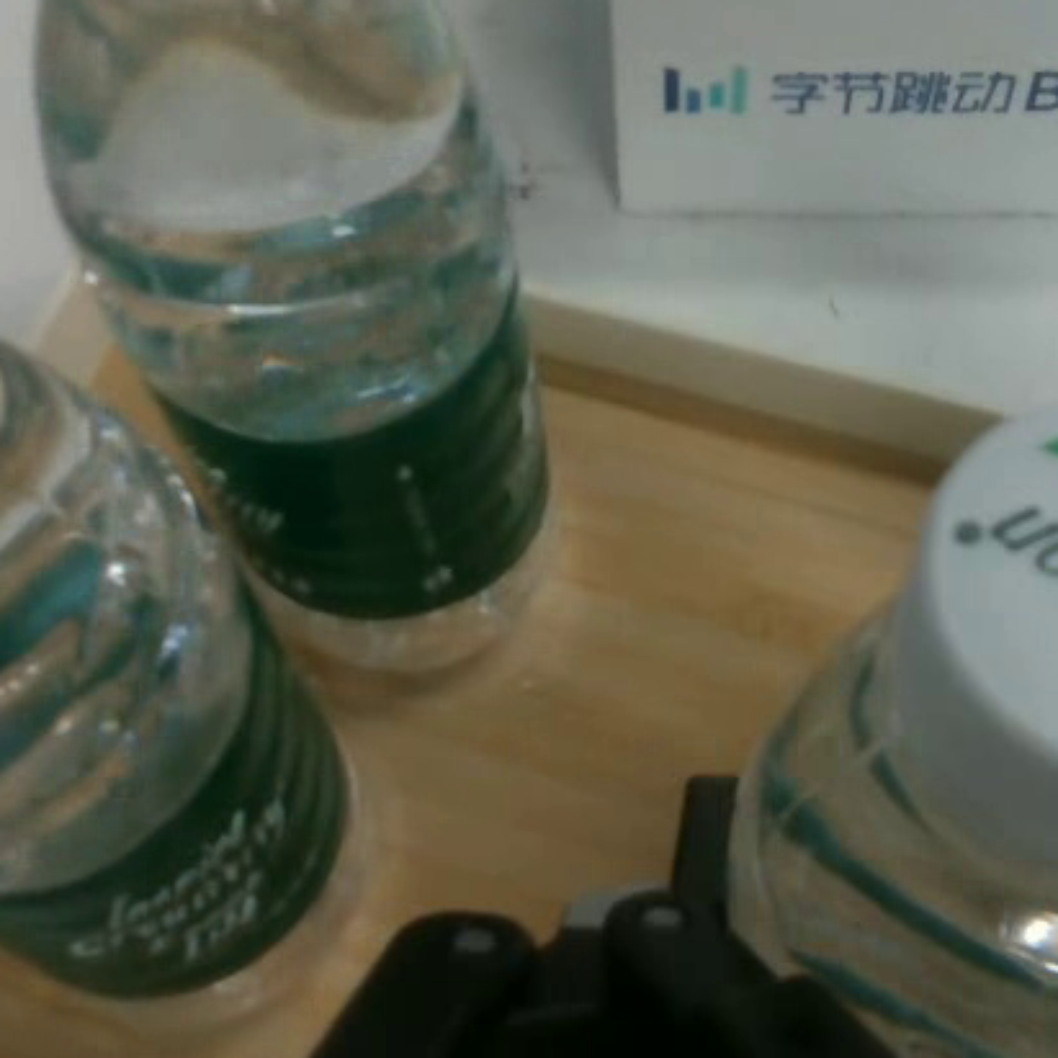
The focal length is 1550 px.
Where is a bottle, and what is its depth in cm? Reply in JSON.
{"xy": [271, 160], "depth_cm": 18.1}
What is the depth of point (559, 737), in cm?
30.2
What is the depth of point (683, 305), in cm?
34.6
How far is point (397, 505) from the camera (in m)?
0.234
